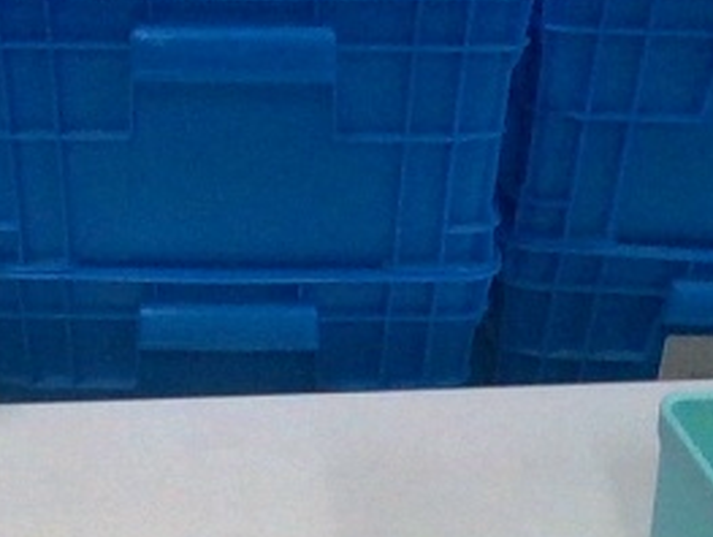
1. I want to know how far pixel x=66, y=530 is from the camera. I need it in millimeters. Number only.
485
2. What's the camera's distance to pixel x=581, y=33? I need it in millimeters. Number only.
632
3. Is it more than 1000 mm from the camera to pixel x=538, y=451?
no
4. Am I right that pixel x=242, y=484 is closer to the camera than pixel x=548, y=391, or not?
yes
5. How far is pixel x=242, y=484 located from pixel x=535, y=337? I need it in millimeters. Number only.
258
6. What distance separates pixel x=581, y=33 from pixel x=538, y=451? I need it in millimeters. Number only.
233
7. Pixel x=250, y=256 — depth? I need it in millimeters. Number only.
622
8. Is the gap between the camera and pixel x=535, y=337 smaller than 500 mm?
no
